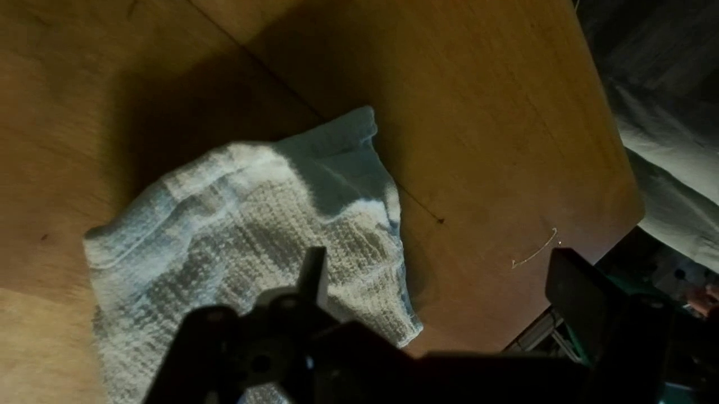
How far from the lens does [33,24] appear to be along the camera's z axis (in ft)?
0.469

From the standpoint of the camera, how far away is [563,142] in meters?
0.301

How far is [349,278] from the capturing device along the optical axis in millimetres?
250

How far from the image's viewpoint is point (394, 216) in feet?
0.795

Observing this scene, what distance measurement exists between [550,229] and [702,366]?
0.848 feet

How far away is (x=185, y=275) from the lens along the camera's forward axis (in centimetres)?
18.5

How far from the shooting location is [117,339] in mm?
176

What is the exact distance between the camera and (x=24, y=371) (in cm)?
21.4

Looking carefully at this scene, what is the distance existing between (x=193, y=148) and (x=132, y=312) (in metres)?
0.076

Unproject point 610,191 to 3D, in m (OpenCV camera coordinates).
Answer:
(0.221, -0.012, 0.366)

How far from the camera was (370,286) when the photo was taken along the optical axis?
0.883 feet

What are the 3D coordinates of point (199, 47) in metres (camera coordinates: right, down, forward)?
(-0.066, -0.064, 0.168)

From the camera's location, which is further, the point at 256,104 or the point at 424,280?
the point at 424,280

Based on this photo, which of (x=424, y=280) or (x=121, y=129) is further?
(x=424, y=280)

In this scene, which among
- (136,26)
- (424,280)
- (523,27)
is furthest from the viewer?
(424,280)

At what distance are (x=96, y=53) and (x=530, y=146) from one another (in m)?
0.256

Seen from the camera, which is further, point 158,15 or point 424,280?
point 424,280

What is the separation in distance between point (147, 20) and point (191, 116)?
0.134ft

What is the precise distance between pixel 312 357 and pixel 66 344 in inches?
7.51

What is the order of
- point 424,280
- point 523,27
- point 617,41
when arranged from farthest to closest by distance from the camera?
1. point 617,41
2. point 424,280
3. point 523,27

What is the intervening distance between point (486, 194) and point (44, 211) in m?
0.256

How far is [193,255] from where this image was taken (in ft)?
0.609

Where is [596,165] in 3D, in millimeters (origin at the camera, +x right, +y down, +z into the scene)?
(191, -32, 335)
